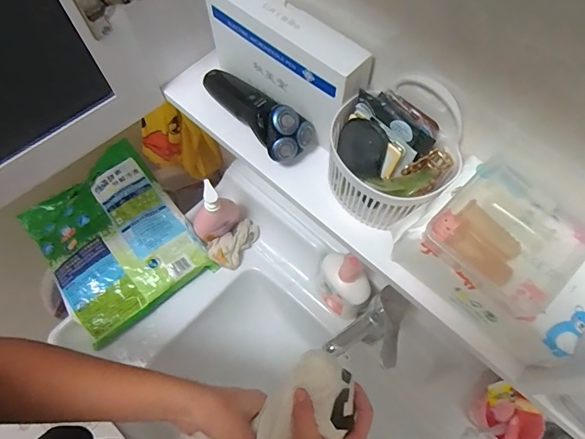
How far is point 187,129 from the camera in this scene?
759 mm

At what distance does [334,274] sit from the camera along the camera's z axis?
64.7 cm

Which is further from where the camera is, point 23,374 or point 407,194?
point 23,374

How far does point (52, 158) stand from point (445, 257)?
0.425 metres

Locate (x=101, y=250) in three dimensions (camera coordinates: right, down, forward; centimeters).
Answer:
(-34.4, 5.6, 70.2)

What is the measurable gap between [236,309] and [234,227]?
15.5cm

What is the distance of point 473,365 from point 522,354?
0.329m

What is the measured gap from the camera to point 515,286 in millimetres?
296

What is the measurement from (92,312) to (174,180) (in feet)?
1.033

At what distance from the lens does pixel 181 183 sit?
868mm

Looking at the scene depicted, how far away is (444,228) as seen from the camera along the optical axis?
1.028 feet

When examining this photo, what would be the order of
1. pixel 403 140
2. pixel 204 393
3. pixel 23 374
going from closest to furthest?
pixel 403 140
pixel 23 374
pixel 204 393

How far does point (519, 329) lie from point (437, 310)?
0.301ft

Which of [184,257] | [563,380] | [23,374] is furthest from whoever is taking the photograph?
[184,257]

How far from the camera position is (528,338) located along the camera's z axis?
0.311 meters

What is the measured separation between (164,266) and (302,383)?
0.373 metres

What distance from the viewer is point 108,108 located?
1.451ft

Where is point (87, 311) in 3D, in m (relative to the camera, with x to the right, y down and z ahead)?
(-0.352, 0.159, 0.671)

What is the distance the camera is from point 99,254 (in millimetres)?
700

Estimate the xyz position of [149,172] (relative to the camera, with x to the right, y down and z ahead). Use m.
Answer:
(-0.282, -0.092, 0.768)

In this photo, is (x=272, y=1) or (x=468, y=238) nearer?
(x=468, y=238)

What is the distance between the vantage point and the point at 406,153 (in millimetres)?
351
